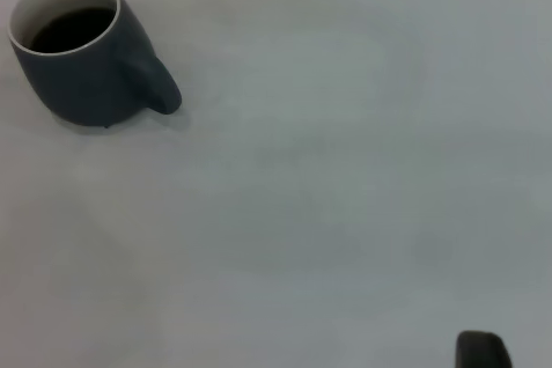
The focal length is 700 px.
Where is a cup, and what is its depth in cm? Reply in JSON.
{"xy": [83, 54], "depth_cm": 49.4}
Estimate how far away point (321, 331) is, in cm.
48.5
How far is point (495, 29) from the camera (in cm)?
62.0
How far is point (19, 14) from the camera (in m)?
0.52
